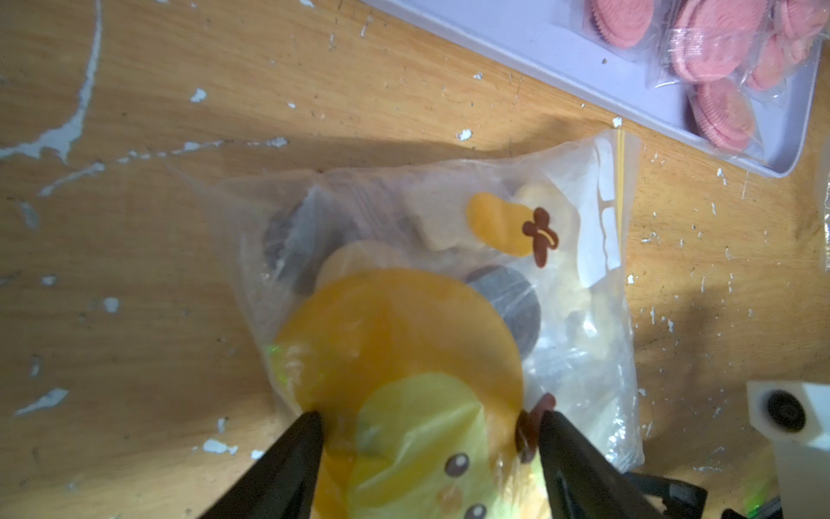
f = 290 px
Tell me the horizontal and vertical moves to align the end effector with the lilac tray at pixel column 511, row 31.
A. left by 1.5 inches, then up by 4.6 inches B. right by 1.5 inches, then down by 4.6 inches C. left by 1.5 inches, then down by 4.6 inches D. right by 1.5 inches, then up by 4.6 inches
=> D.
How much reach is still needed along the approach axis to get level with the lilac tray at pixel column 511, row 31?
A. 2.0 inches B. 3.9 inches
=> B.
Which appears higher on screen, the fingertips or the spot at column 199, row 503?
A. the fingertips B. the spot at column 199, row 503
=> A.
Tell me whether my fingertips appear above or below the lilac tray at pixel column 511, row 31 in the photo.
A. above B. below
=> B.
